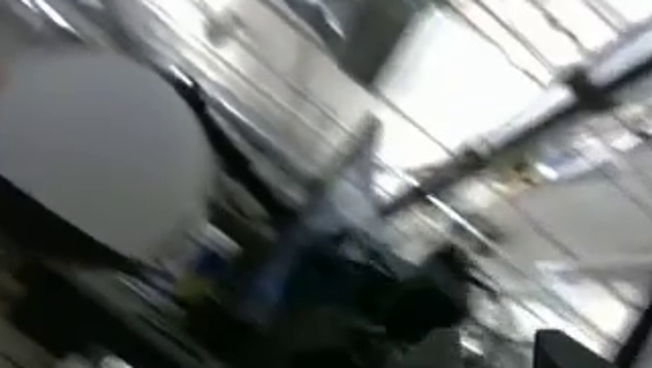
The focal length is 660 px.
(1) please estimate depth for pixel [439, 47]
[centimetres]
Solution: Somewhere near 324.1 centimetres.
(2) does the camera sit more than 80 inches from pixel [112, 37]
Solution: yes
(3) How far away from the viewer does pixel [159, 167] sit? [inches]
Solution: The camera is 24.8 inches from pixel [159, 167].
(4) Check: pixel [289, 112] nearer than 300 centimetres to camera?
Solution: no
